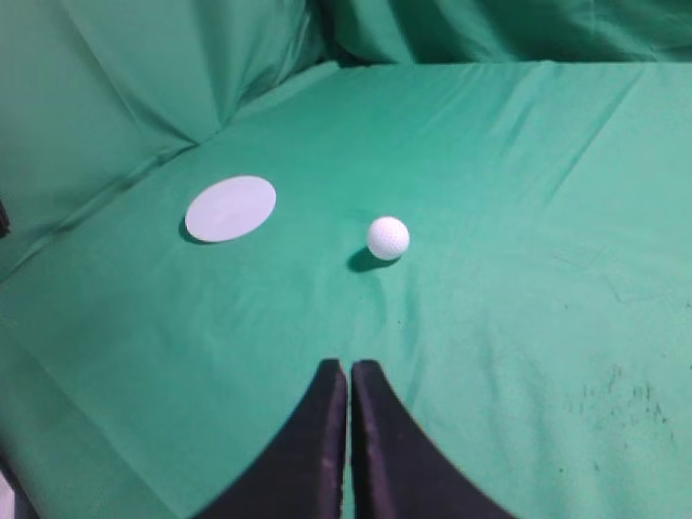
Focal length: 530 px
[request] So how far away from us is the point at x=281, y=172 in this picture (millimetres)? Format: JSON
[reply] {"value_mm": 744}
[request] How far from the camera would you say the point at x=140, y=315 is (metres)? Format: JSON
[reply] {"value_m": 0.583}
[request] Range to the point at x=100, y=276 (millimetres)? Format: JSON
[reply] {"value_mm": 676}
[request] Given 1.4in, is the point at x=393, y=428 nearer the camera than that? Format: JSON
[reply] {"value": false}
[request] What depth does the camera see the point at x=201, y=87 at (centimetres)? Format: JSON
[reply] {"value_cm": 85.6}
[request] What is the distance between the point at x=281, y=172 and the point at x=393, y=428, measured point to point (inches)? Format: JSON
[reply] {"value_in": 26.7}
